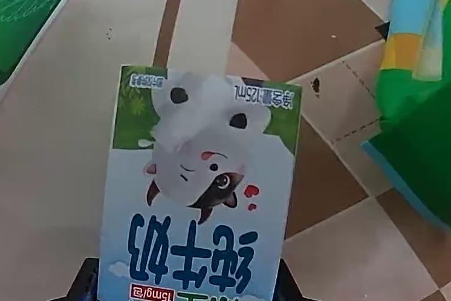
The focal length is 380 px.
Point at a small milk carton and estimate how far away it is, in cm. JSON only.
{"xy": [199, 209], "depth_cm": 9.8}
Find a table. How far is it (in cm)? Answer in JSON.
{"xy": [338, 52], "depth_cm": 12.0}
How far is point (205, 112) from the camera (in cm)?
9.6
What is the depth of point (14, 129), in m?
0.134
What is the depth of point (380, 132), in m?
0.115
